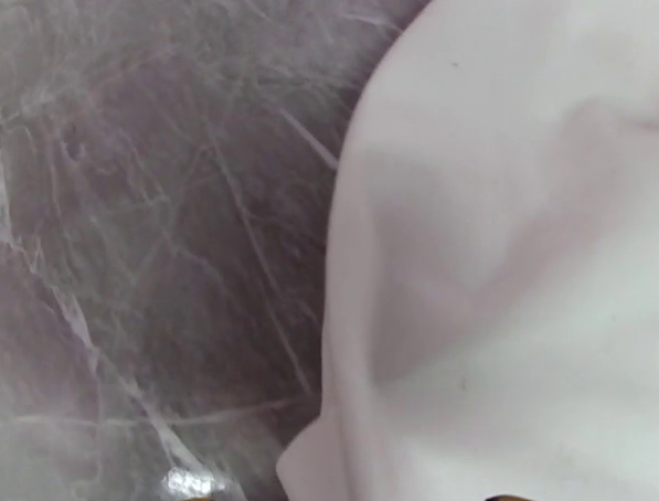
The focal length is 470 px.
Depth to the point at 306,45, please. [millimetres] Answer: ~141 mm
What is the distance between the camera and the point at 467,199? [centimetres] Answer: ~13.9 cm
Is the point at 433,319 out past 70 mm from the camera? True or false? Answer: true
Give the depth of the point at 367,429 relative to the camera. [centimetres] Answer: ~13.3 cm
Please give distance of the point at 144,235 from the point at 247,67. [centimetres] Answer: ~6.2 cm
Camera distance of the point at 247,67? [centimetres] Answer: ~14.0 cm
